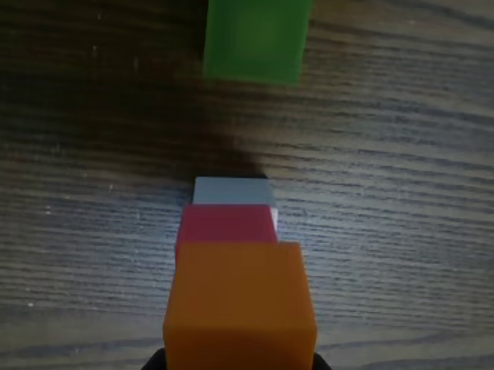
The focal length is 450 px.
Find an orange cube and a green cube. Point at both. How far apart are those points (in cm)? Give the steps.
Orange cube: at (239, 316), depth ≈ 8.3 cm
Green cube: at (258, 0), depth ≈ 10.9 cm
Offset across the image ≈ 7.1 cm
Depth offset = 10.9 − 8.3 = 2.6 cm
Straight-line distance = √(offset across the image² + depth offset²) = √(7.1² + 2.6²) = 7.6 cm
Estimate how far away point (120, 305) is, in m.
0.176
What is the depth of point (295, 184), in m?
0.158
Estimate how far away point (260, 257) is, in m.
0.095
